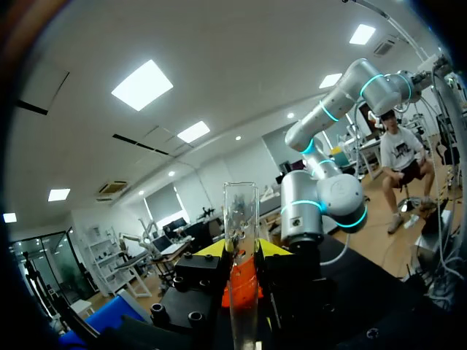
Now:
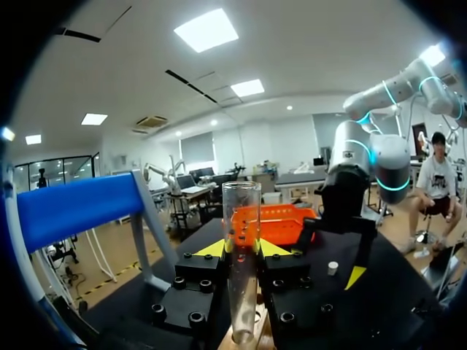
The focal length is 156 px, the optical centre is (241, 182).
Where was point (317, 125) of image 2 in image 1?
[269, 144]
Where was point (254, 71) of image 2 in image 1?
[196, 113]
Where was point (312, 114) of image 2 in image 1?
[262, 136]
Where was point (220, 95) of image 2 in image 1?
[169, 146]
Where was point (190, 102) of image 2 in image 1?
[143, 161]
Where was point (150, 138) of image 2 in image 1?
[116, 204]
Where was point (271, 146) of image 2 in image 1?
[232, 179]
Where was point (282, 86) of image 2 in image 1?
[226, 120]
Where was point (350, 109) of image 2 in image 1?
[293, 143]
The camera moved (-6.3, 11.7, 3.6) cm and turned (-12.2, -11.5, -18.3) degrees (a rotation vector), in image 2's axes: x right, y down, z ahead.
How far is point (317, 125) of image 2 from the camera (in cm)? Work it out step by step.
Same point in image 1: (269, 144)
Lens distortion: too large to triangulate
Estimated depth ≈ 457.8 cm
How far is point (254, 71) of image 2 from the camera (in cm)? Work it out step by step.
Same point in image 1: (196, 113)
Lens distortion: too large to triangulate
Estimated depth ≈ 216.1 cm
